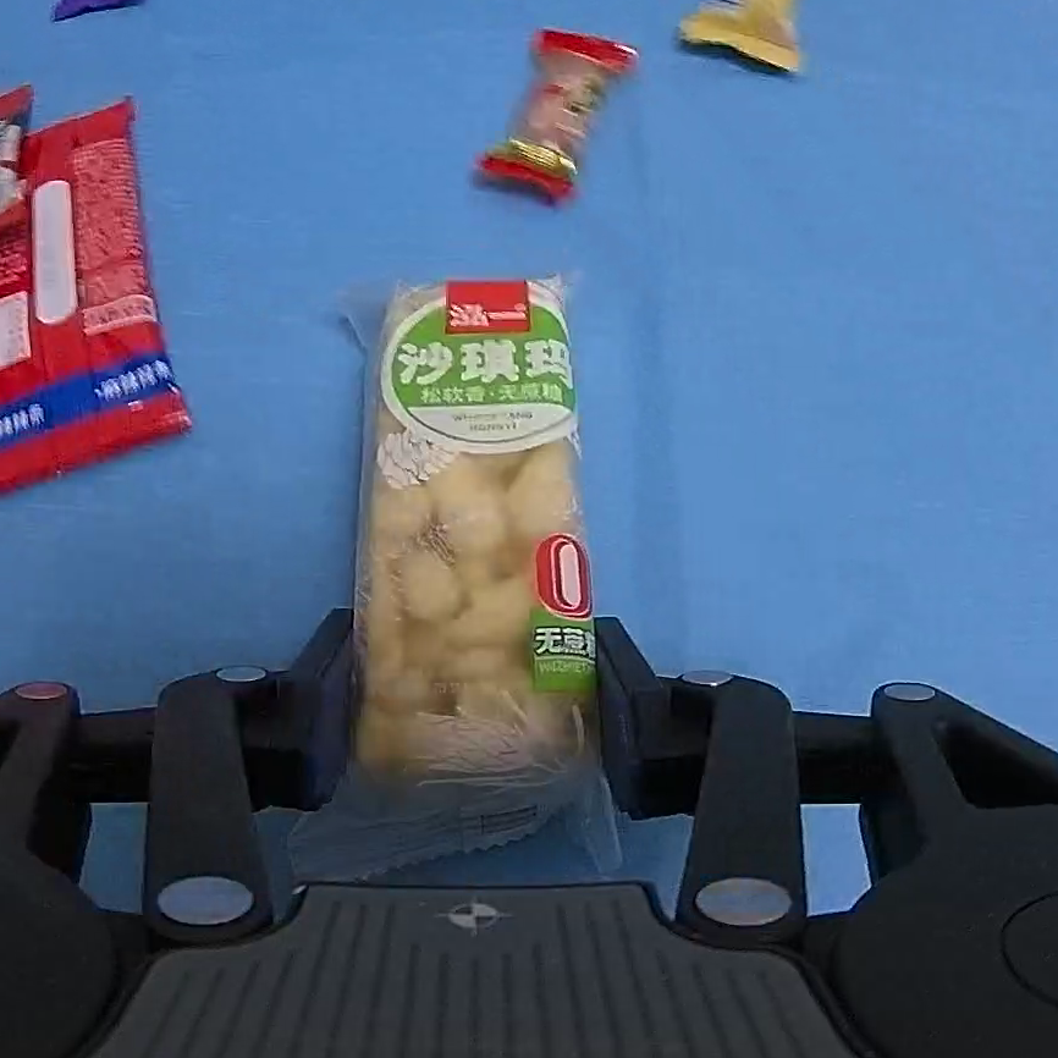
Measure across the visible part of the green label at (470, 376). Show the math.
Actual span ≈ 3.3 cm
Edge pixels: (383, 389), (571, 361)
Apparent span = √((571 - 383)² + (389 - 361)²) = 190 px
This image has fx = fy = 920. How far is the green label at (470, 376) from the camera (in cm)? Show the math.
Depth = focal length × actual span / apparent span = 920 × 3.3 / 190 = 16.0 cm
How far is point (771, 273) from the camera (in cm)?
21.6
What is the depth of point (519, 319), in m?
0.161
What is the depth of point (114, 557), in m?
0.177
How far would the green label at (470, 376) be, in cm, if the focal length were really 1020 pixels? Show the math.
Depth = focal length × actual span / apparent span = 1020 × 3.3 / 190 = 17.7 cm
